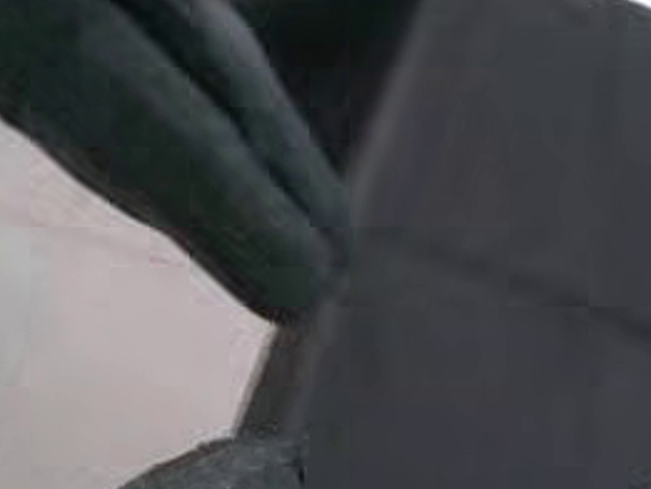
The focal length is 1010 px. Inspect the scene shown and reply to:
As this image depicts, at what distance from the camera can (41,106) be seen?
0.541ft

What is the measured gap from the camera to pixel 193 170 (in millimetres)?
166

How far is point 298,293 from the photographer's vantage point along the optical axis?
171 mm

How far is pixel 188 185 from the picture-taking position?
0.545 feet
